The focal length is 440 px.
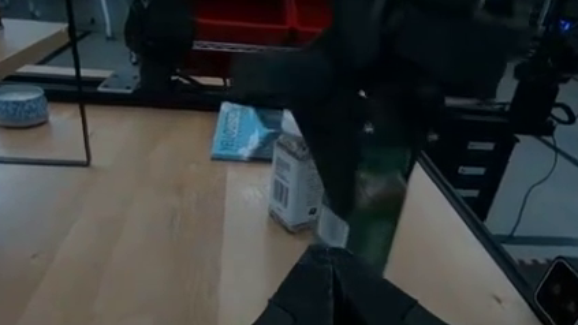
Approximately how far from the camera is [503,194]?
2.308 meters

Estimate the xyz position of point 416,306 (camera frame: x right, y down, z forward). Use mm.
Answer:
(21, 24, 72)

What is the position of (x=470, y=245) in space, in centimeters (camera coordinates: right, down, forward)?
(17.4, 7.9, 41.7)

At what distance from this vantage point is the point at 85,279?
12.70 inches

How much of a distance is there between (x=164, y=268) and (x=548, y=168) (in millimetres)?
2877

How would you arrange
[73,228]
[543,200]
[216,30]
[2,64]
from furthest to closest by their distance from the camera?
[543,200] → [216,30] → [73,228] → [2,64]

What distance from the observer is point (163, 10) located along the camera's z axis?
593 millimetres

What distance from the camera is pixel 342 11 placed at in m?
0.254

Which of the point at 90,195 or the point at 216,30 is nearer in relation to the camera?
the point at 90,195

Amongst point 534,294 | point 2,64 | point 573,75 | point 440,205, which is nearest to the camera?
point 2,64

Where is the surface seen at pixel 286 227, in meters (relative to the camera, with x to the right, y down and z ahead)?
(-0.003, 0.061, 0.411)

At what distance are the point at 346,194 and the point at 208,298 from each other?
0.433ft

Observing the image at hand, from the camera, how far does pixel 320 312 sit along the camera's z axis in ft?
0.230

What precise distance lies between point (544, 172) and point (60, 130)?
9.046 ft

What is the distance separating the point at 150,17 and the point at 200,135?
17.0cm

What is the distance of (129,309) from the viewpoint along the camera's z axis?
0.300 m

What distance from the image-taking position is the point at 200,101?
0.668 m

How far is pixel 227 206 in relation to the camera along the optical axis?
0.435m

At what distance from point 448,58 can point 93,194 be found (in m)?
0.348

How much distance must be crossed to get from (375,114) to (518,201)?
7.588 feet

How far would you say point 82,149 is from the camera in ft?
1.698

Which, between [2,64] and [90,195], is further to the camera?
[90,195]

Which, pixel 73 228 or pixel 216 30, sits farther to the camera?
pixel 216 30
